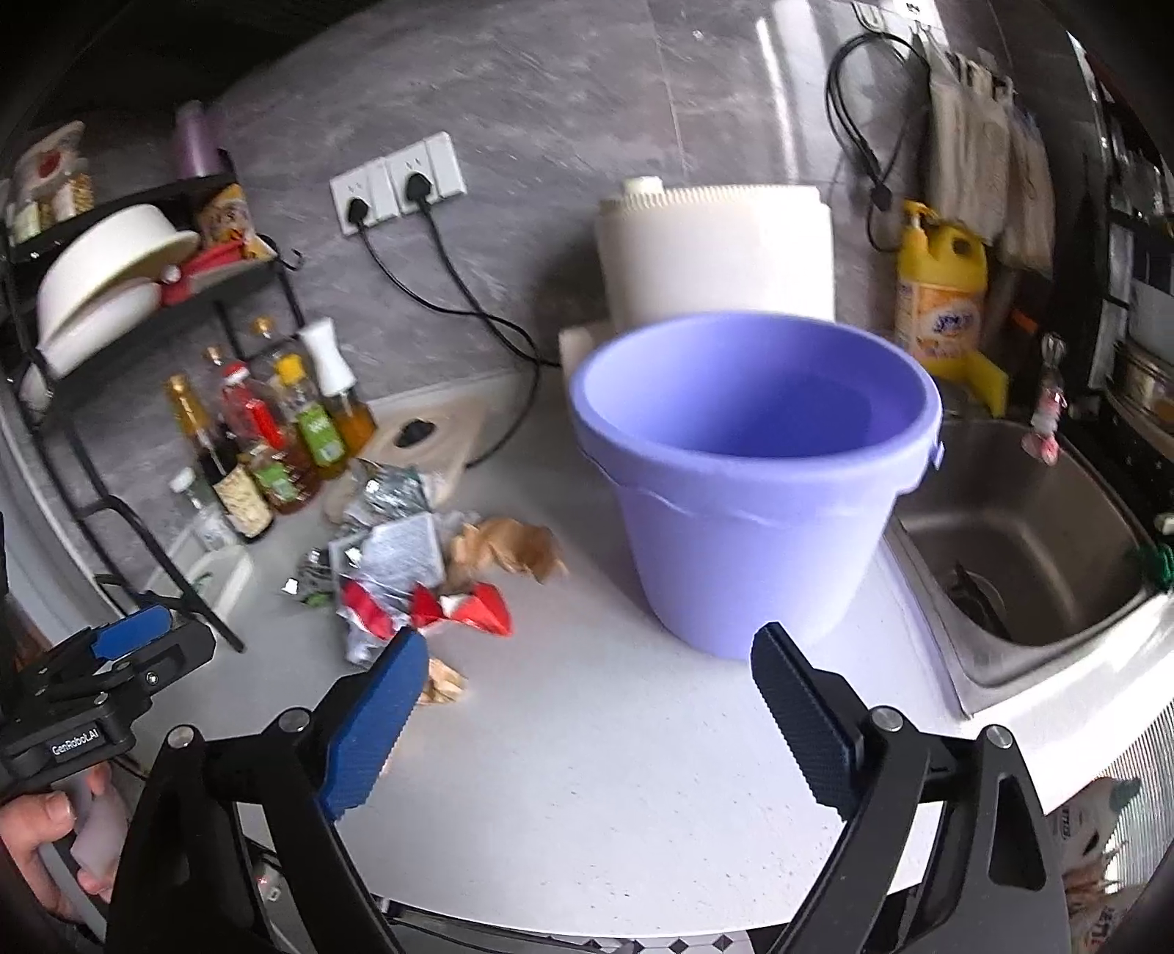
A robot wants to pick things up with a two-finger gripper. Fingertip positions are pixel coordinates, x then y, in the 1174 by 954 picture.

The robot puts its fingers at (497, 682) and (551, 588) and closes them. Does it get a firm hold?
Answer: No

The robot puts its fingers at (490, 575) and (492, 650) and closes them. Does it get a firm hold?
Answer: Yes

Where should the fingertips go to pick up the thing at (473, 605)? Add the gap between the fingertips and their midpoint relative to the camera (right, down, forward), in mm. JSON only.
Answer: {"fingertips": [[450, 659], [511, 573]], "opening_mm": 84, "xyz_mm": [-76, 81, 315]}

